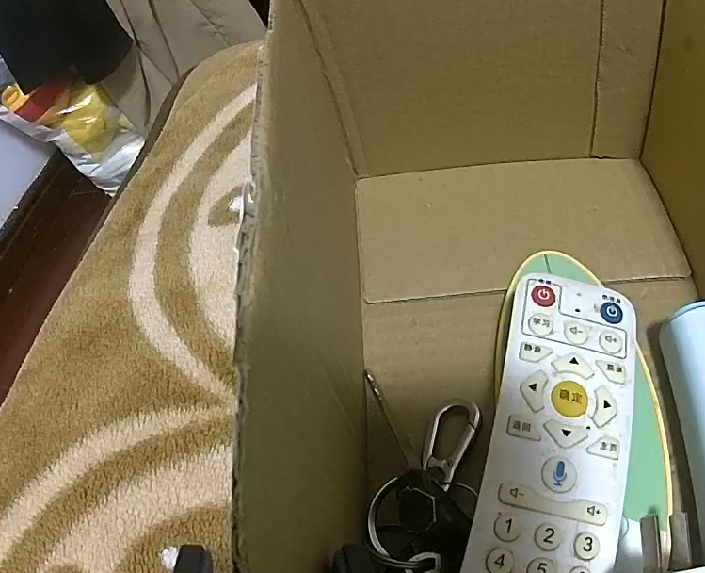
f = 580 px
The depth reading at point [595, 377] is 16.2 cm.
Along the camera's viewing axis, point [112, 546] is 20.0 cm out.
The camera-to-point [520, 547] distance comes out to 13.5 cm.
